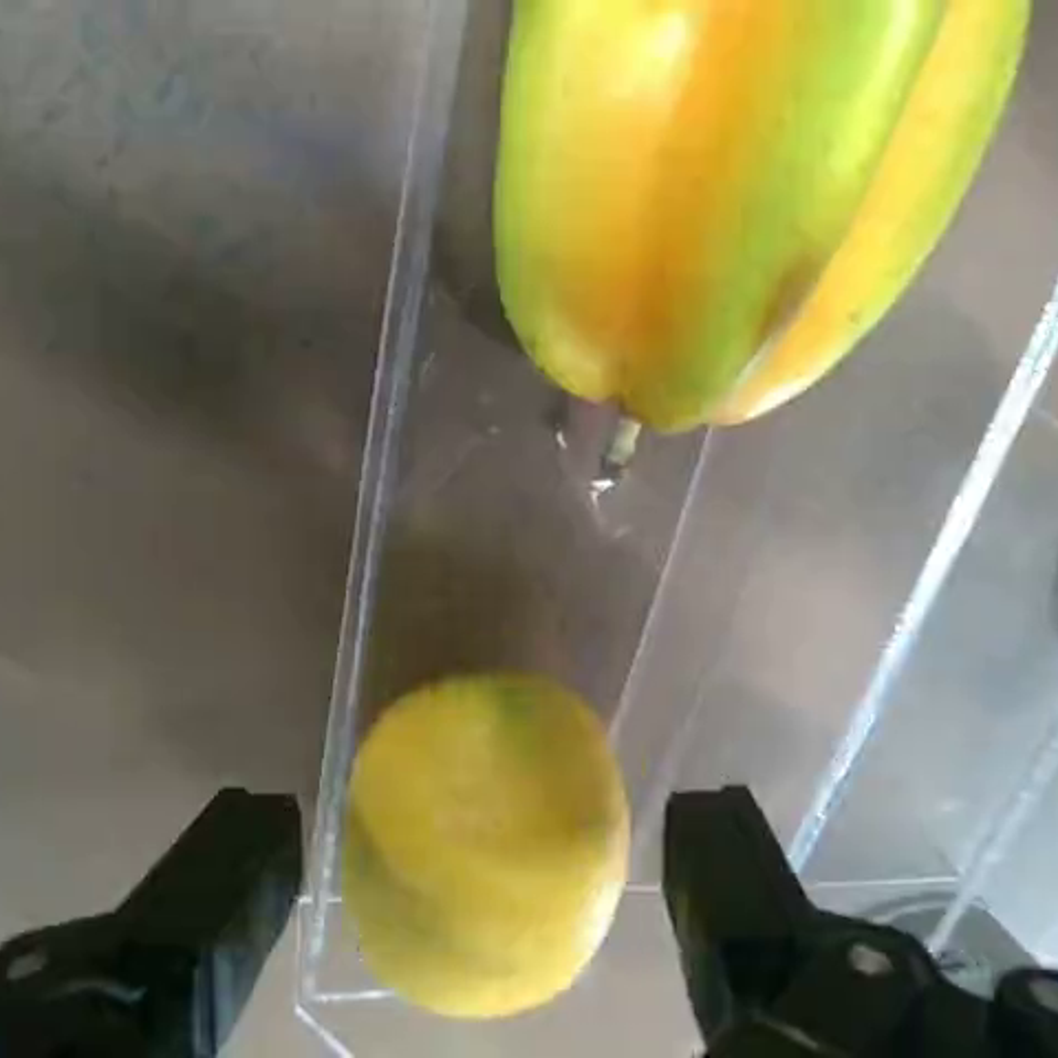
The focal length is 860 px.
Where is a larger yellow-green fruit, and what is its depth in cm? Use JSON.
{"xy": [757, 197], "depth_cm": 10.2}
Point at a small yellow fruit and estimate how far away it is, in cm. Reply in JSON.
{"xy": [486, 843], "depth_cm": 14.7}
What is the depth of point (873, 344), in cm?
18.8
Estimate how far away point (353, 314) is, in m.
0.160
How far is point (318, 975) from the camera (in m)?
0.244
